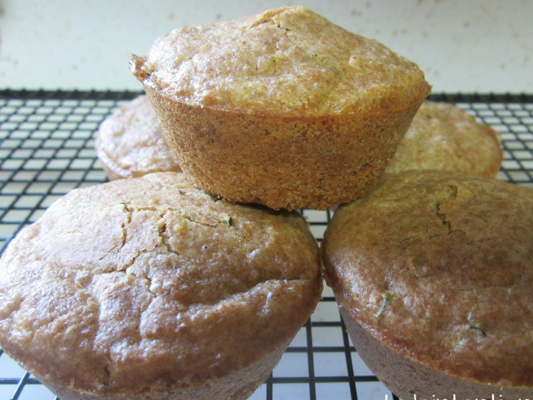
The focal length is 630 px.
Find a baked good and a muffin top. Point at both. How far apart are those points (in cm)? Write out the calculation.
Baked good: pixel (279, 106), depth: about 14.9 cm
Muffin top: pixel (279, 67), depth: about 15.5 cm
Offset in the image plane: about 1.1 cm
Depth offset = 15.5 - 14.9 = 0.6 cm
Total distance = sqrt(offset in the image plane^2 + depth offset^2) = sqrt(1.1^2 + 0.6^2) = 1.3 cm
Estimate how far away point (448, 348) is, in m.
0.14
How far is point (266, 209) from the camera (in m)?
0.17
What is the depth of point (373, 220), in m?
0.17
